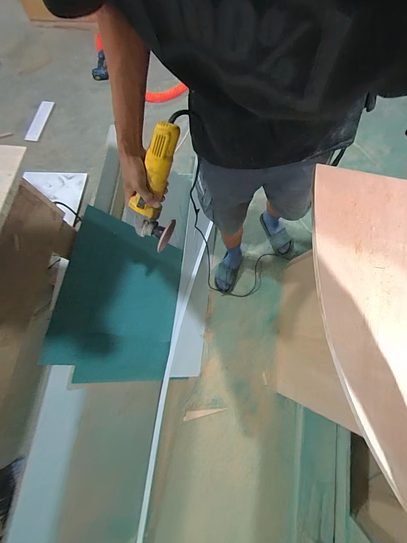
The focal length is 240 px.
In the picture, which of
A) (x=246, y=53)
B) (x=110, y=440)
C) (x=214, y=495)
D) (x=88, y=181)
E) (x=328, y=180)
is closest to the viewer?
(x=246, y=53)

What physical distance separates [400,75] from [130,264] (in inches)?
36.93

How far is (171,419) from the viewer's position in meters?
1.082

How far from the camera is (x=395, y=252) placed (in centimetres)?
41.8

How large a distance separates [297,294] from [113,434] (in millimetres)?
941

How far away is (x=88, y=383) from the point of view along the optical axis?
2.770 ft

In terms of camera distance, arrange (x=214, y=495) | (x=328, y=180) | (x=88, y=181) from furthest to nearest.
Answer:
(x=88, y=181)
(x=214, y=495)
(x=328, y=180)

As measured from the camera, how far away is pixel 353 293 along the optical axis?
0.406 m

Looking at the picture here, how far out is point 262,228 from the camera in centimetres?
132.5

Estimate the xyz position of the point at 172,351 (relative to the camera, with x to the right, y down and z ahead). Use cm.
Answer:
(-13.5, 35.3, 105.6)

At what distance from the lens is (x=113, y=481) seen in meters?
0.849

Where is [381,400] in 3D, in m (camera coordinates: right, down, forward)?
(0.264, 0.191, 0.355)

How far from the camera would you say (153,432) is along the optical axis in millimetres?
1006

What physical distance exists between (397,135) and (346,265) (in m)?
1.573

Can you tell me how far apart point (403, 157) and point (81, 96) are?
6.942 feet

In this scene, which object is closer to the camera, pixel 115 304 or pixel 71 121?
pixel 115 304

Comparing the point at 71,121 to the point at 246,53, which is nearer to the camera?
the point at 246,53

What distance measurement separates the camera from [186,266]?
46.16 inches

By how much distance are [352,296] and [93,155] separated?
1.722 meters

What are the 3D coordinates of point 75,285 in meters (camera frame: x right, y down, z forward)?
(-0.431, 0.048, 0.810)

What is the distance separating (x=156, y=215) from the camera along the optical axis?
587 millimetres

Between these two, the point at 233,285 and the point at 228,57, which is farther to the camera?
the point at 233,285

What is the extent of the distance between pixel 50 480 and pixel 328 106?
3.620ft
